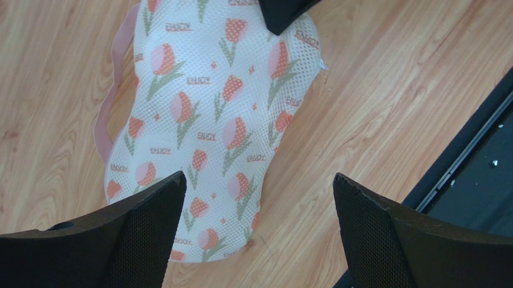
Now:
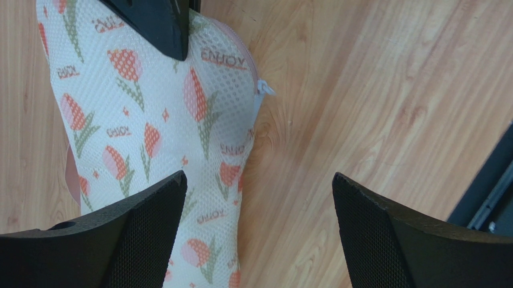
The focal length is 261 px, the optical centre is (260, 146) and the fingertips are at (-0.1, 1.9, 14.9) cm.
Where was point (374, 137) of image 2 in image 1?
[386, 104]
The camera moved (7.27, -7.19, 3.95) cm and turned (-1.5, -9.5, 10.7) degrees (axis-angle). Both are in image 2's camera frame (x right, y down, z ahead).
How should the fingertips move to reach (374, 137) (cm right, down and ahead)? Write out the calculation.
Same point in image 1: (386, 104)
Lens distortion: small
Corrected for the turn = (386, 104) rotated by (1.5, 9.5, -10.7) degrees = (433, 63)
Parallax in y = 63 - 137 = -74 px
Pixels from centre = 63 - 146 = -83 px
Depth = (focal length * move down - pixels from centre * move ahead) / parallax = (261 * (-7.19) - (-83) * 3.95) / (-74) = (-1876.59 - (-327.85)) / (-74) = -1548.74 / (-74) = 20.9 cm
Right of the camera ~ 9.3 cm
Down from the camera ~ -0.7 cm
From the fingertips = (right, down, depth) - fingertips = (9.3, -0.7, 20.9) - (-0.1, 1.9, 14.9) = (9.4, -2.6, 6.0) cm
Between the fingers? no
